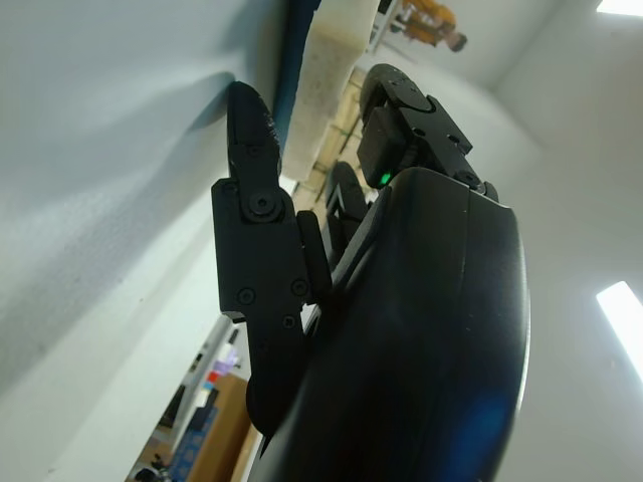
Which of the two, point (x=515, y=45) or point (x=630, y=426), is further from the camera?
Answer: Point (x=515, y=45)
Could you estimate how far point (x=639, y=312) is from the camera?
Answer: Roughly 1.93 m
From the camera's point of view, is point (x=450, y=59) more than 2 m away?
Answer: Yes
